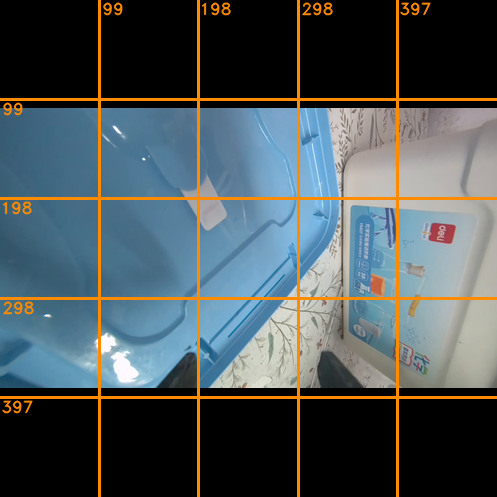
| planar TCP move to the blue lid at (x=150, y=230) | Left 2.3 inches, up 2.0 inches |
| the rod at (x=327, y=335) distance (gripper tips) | 8.8 inches |
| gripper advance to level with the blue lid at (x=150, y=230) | 1.5 inches |
